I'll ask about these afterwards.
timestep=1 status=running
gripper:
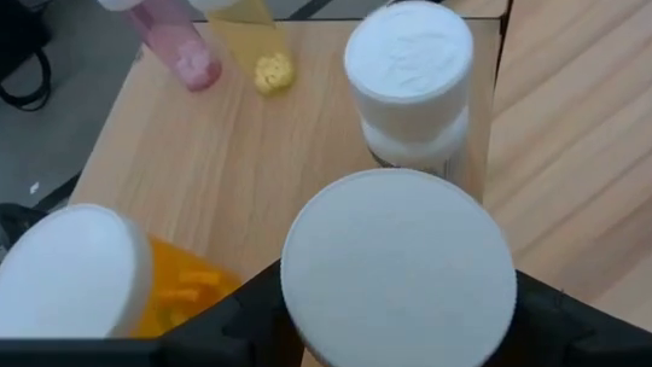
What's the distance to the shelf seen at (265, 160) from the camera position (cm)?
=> about 17.7cm
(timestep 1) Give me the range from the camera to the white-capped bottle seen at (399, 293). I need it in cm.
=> about 7.0cm
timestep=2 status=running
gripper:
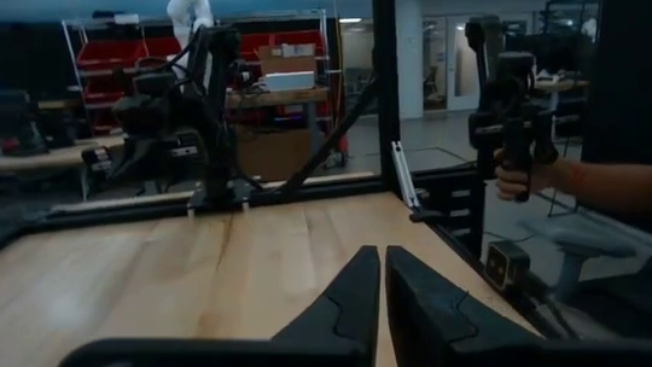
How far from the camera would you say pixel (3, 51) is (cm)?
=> about 391.2cm
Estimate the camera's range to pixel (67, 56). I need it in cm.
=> about 395.3cm
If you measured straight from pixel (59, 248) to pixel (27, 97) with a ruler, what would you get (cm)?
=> about 312.3cm
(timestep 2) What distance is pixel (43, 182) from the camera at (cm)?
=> about 366.0cm
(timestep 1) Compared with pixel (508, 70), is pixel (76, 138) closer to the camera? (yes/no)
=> no
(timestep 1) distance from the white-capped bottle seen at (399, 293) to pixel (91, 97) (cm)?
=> about 191.4cm
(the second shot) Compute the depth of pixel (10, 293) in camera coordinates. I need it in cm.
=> about 54.3cm
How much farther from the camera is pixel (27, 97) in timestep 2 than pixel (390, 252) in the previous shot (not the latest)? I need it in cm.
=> 304.5cm
